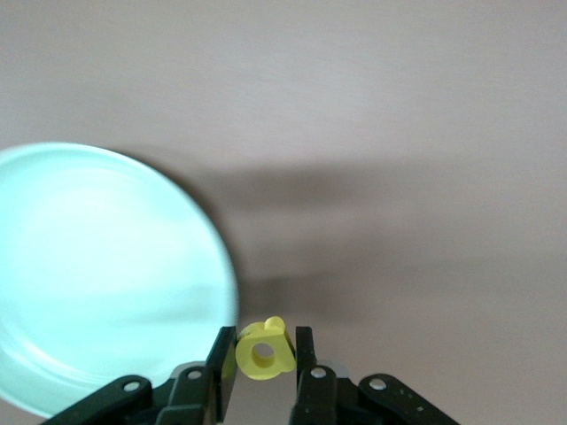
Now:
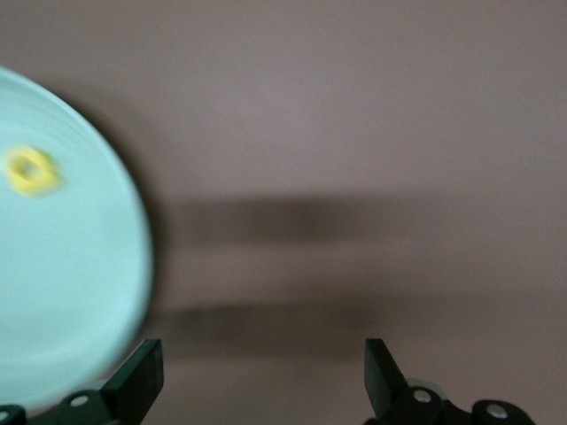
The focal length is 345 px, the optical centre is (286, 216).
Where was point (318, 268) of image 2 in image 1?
[368, 294]
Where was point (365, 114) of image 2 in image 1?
[409, 161]
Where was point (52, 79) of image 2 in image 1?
[131, 140]
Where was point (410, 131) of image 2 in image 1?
[449, 174]
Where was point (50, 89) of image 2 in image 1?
[130, 150]
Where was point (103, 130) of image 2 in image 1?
[177, 183]
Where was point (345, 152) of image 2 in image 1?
[391, 195]
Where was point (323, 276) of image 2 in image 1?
[372, 300]
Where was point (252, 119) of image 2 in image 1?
[309, 169]
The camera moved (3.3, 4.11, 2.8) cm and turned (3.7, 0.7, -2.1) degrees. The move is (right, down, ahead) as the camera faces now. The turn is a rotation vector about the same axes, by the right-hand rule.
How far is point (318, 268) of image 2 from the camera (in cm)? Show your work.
Same point in image 1: (368, 294)
Lens distortion: small
Without the rotation = (368, 294) rotated by (-3.7, -0.7, 2.1) degrees = (362, 320)
Shift in y = 320 - 268 = 52 px
Pixels from centre = 320 - 216 = 104 px
Depth = (focal length * move down - pixels from centre * move ahead) / shift = (345 * 4.11 - 104 * 2.8) / 52 = (1417.95 - 291.2) / 52 = 1126.75 / 52 = 21.7 cm
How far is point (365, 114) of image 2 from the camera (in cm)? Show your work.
Same point in image 1: (409, 161)
Lens distortion: small
Without the rotation = (409, 161) rotated by (-3.7, -0.7, 2.1) degrees = (405, 188)
Shift in y = 188 - 114 = 74 px
Pixels from centre = 188 - 216 = -28 px
Depth = (focal length * move down - pixels from centre * move ahead) / shift = (345 * 4.11 - (-28) * 2.8) / 74 = (1417.95 - (-78.4)) / 74 = 1496.35 / 74 = 20.2 cm
